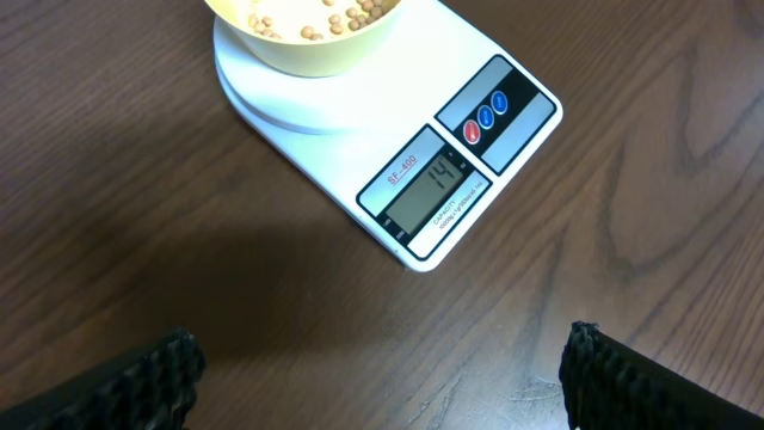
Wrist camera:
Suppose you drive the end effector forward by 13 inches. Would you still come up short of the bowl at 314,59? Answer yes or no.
no
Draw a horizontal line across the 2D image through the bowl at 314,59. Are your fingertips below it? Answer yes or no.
yes
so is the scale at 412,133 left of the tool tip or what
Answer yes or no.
no
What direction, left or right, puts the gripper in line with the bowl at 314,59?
left
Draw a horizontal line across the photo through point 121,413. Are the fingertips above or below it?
above
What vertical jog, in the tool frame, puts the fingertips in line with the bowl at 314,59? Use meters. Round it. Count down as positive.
-0.06
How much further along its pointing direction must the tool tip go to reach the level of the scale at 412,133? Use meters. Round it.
0.17
